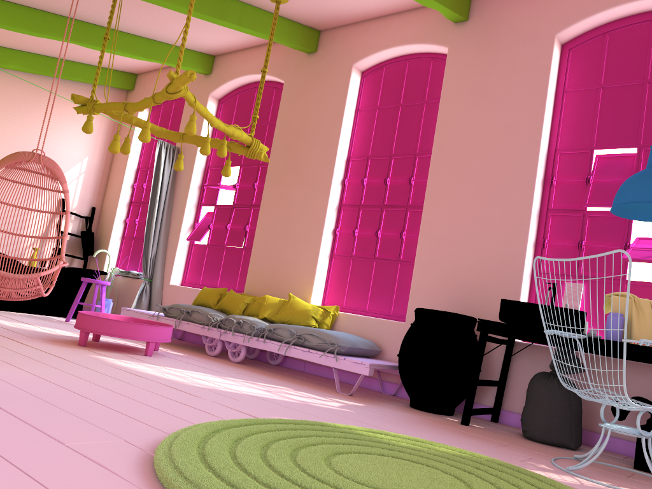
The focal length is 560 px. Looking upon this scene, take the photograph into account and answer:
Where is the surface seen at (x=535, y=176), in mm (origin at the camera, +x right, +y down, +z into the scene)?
(1864, -662, 5031)

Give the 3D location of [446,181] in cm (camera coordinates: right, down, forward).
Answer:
(118, -68, 557)

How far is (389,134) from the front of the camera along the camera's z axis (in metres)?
6.39

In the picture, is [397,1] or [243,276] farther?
[243,276]

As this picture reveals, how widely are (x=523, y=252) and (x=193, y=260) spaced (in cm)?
478

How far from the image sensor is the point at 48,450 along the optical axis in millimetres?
1962

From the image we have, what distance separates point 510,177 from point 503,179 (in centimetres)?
7

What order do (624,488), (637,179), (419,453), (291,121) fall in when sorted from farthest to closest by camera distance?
(291,121) → (637,179) → (624,488) → (419,453)

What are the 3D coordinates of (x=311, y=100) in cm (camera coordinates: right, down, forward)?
(-18, -185, 695)

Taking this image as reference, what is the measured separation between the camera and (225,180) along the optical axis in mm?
14254

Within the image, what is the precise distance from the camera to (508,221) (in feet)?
16.7

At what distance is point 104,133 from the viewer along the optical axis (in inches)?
371

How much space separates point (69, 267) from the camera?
29.8 feet

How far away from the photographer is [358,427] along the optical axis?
3.12m

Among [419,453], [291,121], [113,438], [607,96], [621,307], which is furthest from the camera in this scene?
[291,121]

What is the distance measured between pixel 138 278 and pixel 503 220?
5.84 m

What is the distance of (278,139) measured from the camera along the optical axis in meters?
7.16

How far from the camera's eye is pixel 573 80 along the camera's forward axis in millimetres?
5217

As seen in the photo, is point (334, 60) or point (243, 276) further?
point (243, 276)

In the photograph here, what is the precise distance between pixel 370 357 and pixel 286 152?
2844 millimetres

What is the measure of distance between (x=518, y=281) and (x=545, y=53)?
7.01ft

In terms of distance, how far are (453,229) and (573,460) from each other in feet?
7.89

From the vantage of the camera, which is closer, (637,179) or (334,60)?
(637,179)
